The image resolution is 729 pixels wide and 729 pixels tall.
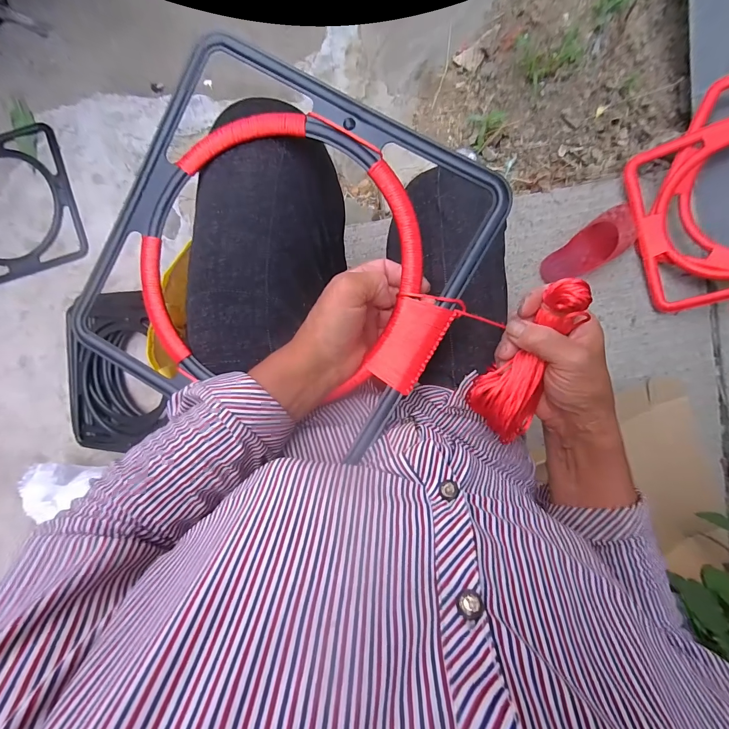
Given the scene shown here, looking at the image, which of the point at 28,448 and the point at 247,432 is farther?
the point at 28,448

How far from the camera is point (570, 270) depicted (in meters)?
0.724

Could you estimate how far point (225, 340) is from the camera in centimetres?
31.9

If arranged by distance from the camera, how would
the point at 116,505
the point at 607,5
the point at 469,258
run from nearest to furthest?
the point at 116,505 → the point at 469,258 → the point at 607,5

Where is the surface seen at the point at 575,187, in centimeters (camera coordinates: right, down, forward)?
(44.2, -37.0, 70.7)

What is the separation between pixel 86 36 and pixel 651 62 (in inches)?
49.69

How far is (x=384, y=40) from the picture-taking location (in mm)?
806

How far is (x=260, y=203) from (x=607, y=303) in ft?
2.431

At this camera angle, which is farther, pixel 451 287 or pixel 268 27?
pixel 268 27

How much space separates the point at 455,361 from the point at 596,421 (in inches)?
5.11

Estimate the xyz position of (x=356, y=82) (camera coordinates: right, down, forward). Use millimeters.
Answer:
(-20, -690, 826)

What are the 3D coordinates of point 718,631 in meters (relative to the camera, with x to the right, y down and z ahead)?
(0.504, 0.380, 0.479)

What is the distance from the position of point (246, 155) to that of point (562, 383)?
0.345 metres

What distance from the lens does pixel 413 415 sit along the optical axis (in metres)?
0.334

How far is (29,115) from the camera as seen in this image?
775 mm

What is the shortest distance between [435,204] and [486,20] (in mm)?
722

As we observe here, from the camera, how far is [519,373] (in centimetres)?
29.9

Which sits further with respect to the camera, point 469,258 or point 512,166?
point 512,166

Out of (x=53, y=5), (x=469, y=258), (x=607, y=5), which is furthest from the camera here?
(x=53, y=5)

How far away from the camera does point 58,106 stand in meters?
0.771

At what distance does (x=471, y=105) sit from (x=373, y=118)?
682mm

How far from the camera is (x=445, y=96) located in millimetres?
809

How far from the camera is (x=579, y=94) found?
2.319 ft
